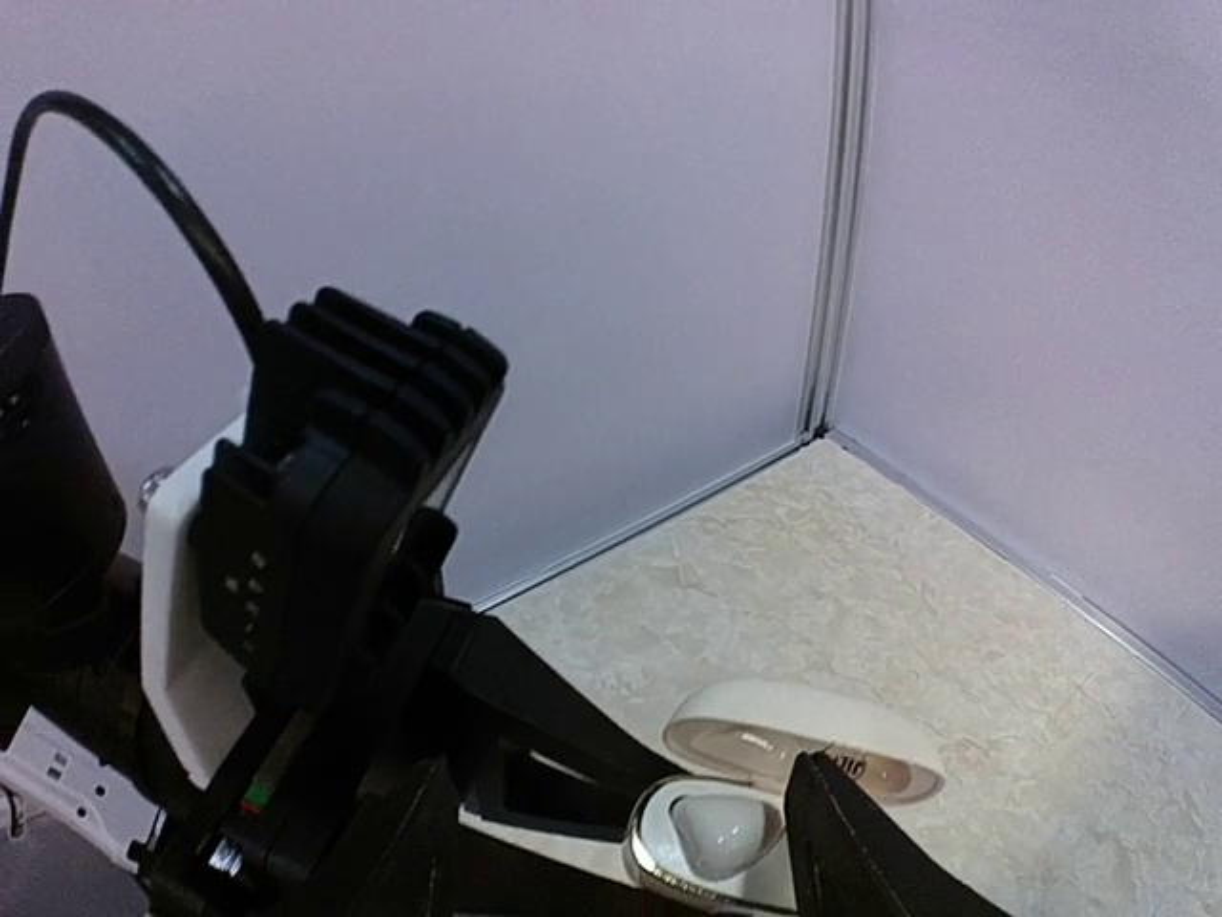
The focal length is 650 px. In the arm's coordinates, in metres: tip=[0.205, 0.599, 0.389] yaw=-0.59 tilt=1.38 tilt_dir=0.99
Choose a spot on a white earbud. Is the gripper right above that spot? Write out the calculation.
White earbud: at (728, 831)
Spot straight below the gripper: (626, 824)
Offset right in the image ≈ 0.017 m
Offset up in the image ≈ -0.003 m
Image right, in the arm's axes = (cos(yaw), sin(yaw)) = (cos(-0.59), sin(-0.59)) = (0.831, -0.556)
Image up, in the arm's axes = (-sin(yaw), cos(yaw)) = (0.556, 0.831)
Move = offset right × image right + offset up × image up = 0.017 × (0.831, -0.556) + (-0.003) × (0.556, 0.831) = (0.012, -0.012) m
Goal = tip + move = (0.205, 0.599) + (0.012, -0.012) = (0.217, 0.587) m
Distance to move = √(0.012² + (-0.012)²) = 0.017 m
Lined up (within 0.02 m)? 0.017 < 0.02, so yes
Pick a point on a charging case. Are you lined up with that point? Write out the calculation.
Charging case: at (745, 730)
Spot straight below the gripper: (626, 824)
Offset right in the image ≈ 0.022 m
Offset up in the image ≈ 0.011 m
Image right, in the arm's axes = (cos(yaw), sin(yaw)) = (cos(-0.59), sin(-0.59)) = (0.831, -0.556)
Image up, in the arm's axes = (-sin(yaw), cos(yaw)) = (0.556, 0.831)
Move = offset right × image right + offset up × image up = 0.022 × (0.831, -0.556) + 0.011 × (0.556, 0.831) = (0.024, -0.003) m
Goal = tip + move = (0.205, 0.599) + (0.024, -0.003) = (0.229, 0.596) m
Distance to move = √(0.024² + (-0.003)²) = 0.024 m
Lined up (within 0.02 m)? 0.024 ≥ 0.02, so no
